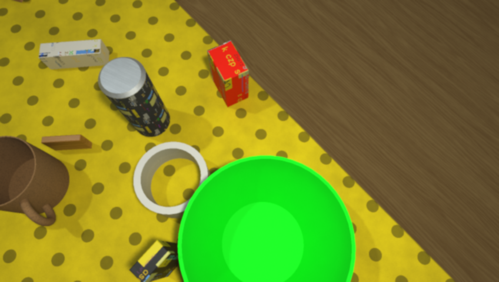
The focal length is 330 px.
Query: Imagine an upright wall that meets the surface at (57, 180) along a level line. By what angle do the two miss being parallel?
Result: 2°
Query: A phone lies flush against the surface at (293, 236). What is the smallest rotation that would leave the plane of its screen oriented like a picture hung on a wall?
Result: 90°
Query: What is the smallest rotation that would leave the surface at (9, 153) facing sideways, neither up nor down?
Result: 1°
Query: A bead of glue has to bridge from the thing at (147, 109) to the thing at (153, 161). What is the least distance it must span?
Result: 0.032 meters
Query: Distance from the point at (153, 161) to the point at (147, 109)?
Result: 0.074 meters
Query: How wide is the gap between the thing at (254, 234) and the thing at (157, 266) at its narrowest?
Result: 0.004 meters
